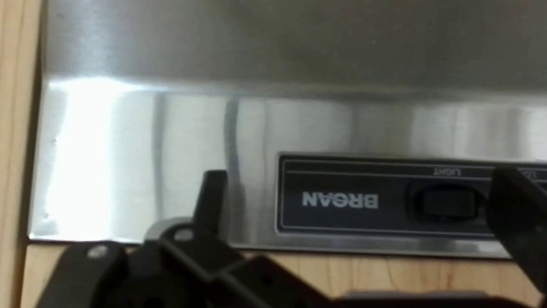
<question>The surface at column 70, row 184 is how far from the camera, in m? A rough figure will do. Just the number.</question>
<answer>0.19</answer>
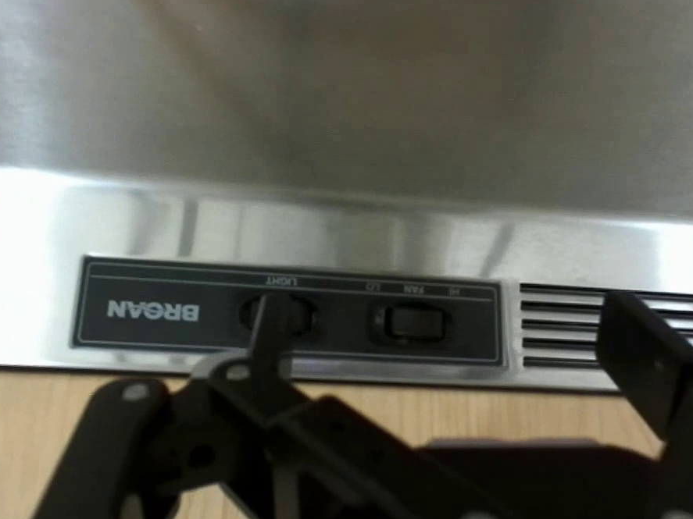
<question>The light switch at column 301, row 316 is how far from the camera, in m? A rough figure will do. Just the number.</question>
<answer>0.19</answer>
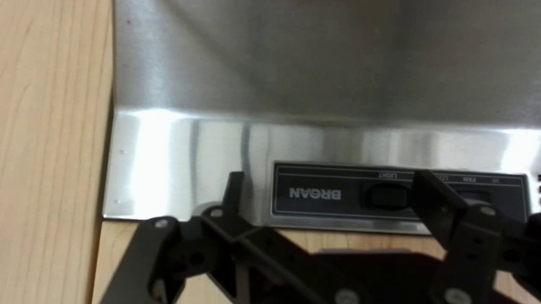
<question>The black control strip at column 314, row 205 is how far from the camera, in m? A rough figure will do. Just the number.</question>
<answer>0.18</answer>
